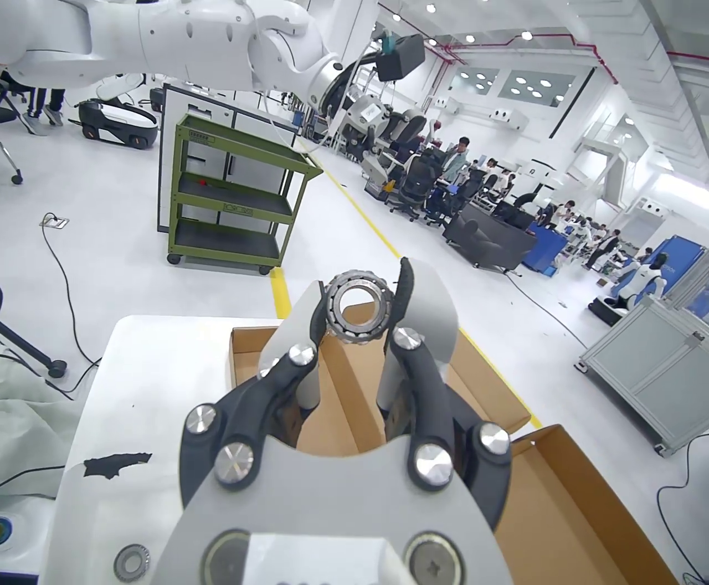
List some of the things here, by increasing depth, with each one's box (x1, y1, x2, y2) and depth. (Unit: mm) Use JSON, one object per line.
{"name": "black torn tape", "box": [84, 453, 152, 480], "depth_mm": 268}
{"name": "brown cardboard box", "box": [231, 328, 677, 585], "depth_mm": 292}
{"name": "green utility cart", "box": [167, 114, 323, 275], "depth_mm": 1536}
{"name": "black office chair", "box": [387, 156, 436, 222], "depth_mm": 3264}
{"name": "black office chair", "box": [478, 175, 498, 201], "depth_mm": 3284}
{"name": "black office chair", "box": [427, 176, 482, 226], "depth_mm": 3478}
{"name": "white humanoid robot", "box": [567, 219, 592, 261], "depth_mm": 3904}

